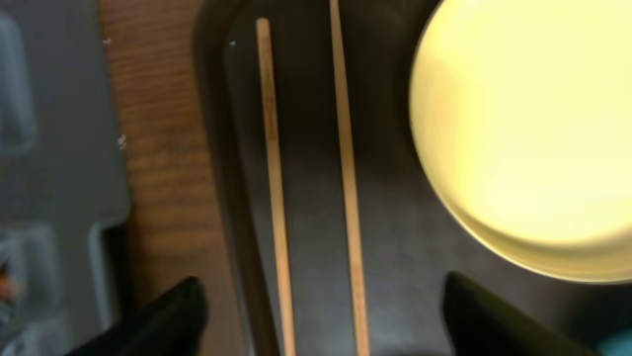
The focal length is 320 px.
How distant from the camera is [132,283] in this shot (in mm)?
201

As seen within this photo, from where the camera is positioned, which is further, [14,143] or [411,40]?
[411,40]

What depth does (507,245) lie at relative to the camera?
0.178 meters

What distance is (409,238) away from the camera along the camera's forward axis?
0.628 feet

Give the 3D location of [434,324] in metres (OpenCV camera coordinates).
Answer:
(0.068, 0.086, 0.189)

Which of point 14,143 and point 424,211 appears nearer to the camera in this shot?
point 14,143

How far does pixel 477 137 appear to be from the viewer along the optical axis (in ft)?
0.615

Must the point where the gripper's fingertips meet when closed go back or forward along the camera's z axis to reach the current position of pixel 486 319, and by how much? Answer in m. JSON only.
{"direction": "back", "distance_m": 0.026}

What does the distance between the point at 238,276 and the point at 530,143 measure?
0.628 ft

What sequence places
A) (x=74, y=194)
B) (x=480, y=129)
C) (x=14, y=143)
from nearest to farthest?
1. (x=14, y=143)
2. (x=74, y=194)
3. (x=480, y=129)

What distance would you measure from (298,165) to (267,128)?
3.0 centimetres

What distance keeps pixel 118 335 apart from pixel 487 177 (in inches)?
7.41

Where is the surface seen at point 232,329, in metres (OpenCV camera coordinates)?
(-0.053, 0.093, 0.196)

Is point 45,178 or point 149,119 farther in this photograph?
point 149,119

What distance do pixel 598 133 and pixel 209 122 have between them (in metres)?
0.232

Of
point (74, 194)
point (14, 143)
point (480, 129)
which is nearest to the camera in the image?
point (14, 143)

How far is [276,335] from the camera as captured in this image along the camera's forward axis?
0.631 ft

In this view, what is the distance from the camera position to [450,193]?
7.24 inches

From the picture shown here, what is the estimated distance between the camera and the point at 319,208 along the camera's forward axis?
0.194 m

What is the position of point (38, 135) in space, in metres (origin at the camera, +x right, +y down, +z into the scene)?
(-0.132, -0.020, 0.149)

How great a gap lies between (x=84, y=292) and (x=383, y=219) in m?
0.161

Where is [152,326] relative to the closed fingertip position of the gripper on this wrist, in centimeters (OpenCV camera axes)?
(-3.9, 0.1, -2.0)

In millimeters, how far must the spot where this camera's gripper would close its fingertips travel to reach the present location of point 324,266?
100

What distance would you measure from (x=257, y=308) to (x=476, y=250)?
13.6 cm

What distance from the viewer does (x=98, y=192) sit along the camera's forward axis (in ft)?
0.582

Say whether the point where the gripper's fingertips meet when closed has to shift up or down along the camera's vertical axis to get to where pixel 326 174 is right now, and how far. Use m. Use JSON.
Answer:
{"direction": "up", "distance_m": 0.036}

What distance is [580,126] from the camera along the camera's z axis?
0.610 ft
